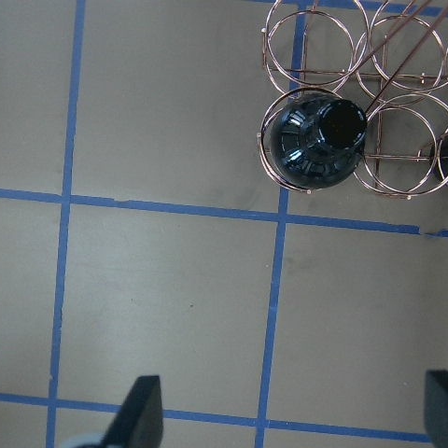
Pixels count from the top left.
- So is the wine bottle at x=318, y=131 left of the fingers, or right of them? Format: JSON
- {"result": "right"}
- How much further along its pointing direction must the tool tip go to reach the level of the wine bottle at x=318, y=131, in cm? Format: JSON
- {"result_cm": 8}
